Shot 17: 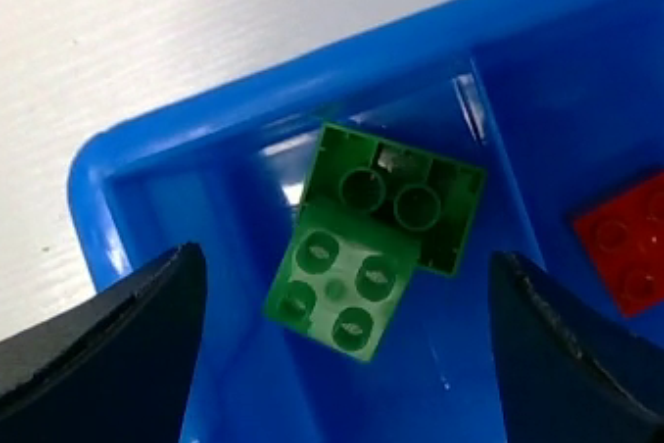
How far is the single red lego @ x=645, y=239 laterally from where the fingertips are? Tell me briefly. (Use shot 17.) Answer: For the single red lego @ x=645, y=239: 3.2 inches right.
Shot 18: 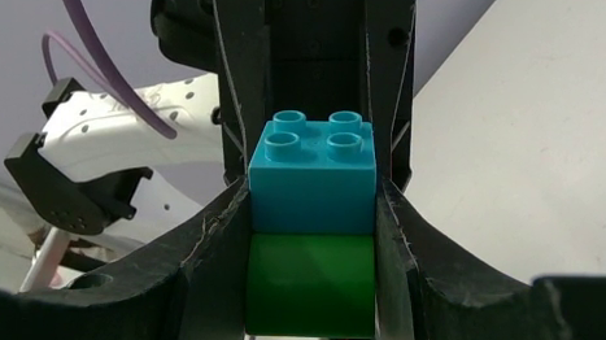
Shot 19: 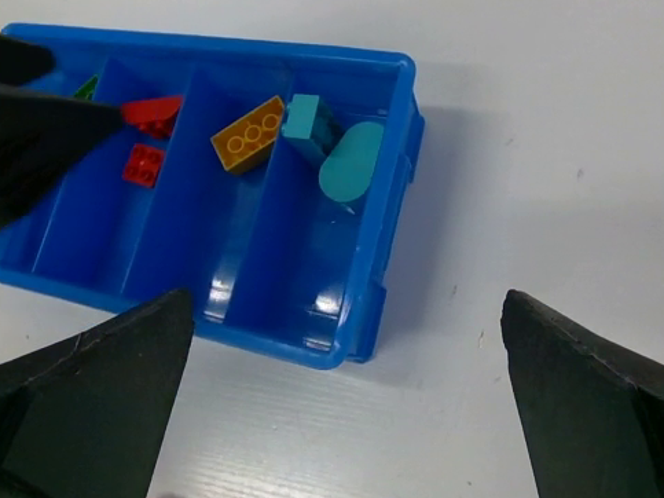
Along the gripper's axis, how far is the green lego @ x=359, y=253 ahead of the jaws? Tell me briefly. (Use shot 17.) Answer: Close to 1.3 inches.
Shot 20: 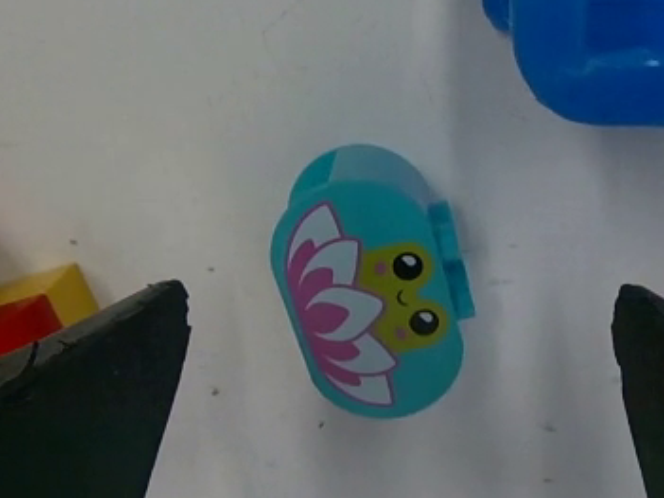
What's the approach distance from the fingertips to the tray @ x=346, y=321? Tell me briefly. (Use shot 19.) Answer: 3.0 inches.
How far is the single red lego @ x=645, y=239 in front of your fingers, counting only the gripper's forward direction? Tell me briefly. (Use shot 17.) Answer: Roughly 1.6 inches ahead of the tips.
